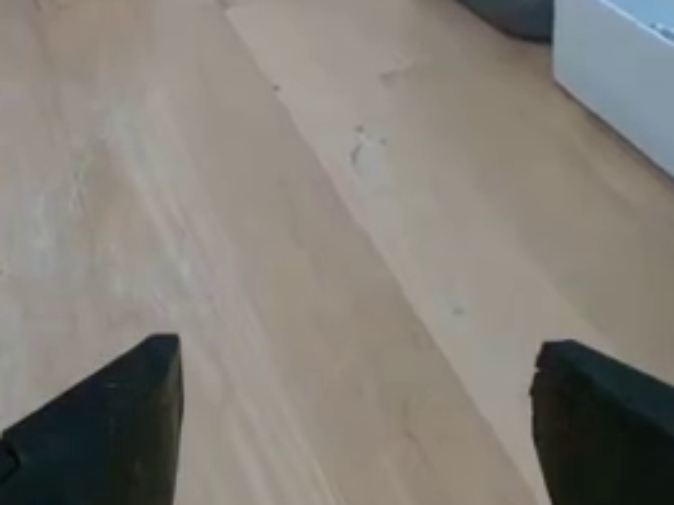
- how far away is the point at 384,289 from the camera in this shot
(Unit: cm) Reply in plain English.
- The distance from the camera to the point at 384,289 is 27.6 cm.
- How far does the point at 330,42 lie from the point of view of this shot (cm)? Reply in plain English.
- The z-distance from the camera to the point at 330,42 is 40.9 cm.
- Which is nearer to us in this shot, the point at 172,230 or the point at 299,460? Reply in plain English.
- Weighing the point at 172,230 against the point at 299,460 for camera distance, the nearer is the point at 299,460.
